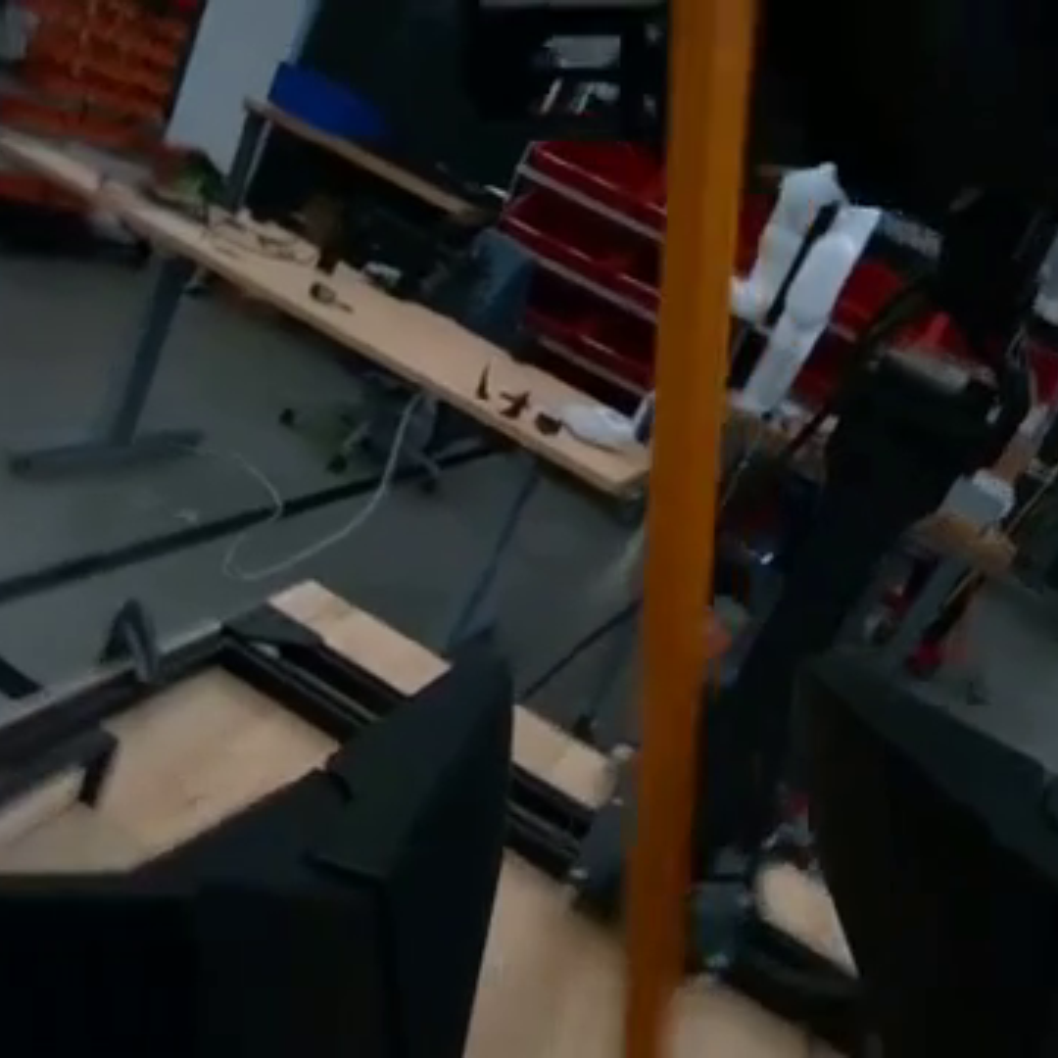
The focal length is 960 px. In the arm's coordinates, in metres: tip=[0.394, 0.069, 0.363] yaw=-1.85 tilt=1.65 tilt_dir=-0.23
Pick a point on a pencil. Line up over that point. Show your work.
Pencil: at (677, 498)
Where the gripper would land: below the image
Error right in the image ~ -0.008 m
Error up in the image ~ 0.012 m
Image right, in the arm's axes = (cos(yaw), sin(yaw)) = (cos(-1.85), sin(-1.85)) = (-0.276, -0.961)
Image up, in the arm's axes = (-sin(yaw), cos(yaw)) = (0.961, -0.276)
Move = error right * image right + error up * image up = -0.008 * (-0.276, -0.961) + 0.012 * (0.961, -0.276) = (0.014, 0.004) m
Goal = tip + move = (0.394, 0.069) + (0.014, 0.004) = (0.408, 0.073) m
Length of the move = sqrt(0.014**2 + 0.004**2) = 0.015 m
Lined up to begin with (within 0.02 m)? 0.015 < 0.02, so yes
